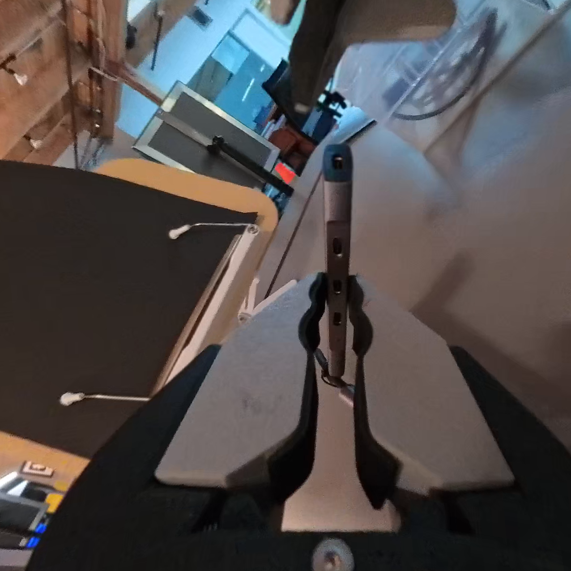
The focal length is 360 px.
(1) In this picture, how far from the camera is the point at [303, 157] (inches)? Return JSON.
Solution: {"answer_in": 114.2}
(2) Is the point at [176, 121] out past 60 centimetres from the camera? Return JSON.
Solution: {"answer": true}
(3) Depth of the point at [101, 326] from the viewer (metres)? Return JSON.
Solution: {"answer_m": 0.373}
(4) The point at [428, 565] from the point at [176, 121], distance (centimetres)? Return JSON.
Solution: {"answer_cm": 108.4}
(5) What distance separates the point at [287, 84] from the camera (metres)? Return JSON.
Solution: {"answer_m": 2.710}
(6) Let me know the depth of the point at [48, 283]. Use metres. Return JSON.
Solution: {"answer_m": 0.408}
